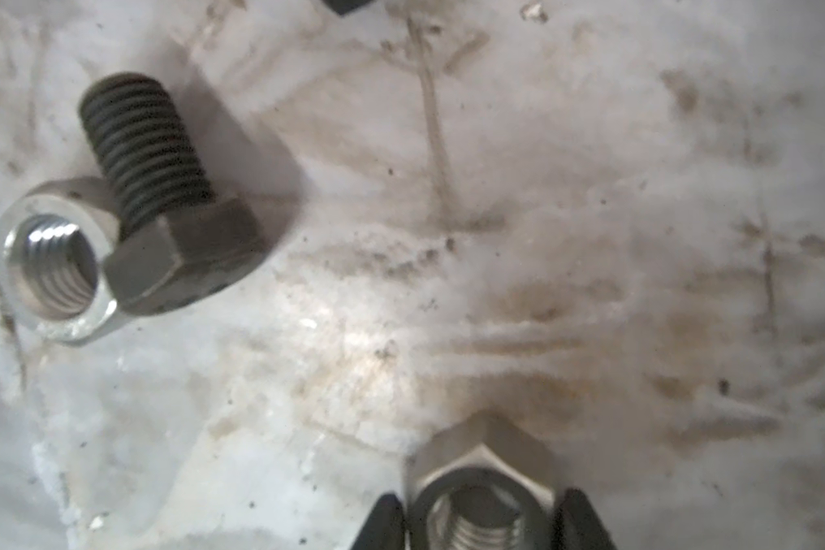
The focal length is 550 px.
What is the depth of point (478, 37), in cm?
8.7
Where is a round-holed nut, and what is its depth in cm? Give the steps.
Location: (57, 232)
Opposite edges: (52, 181), (60, 341)
Apparent span = √((60 − 52)² + (341 − 181)²) = 160 px
Actual span ≈ 2.5 cm
Distance = focal length × actual span ÷ apparent span = 550 × 2.5 ÷ 160 = 8.6 cm
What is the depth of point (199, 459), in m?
0.105
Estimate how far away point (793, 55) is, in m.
0.081
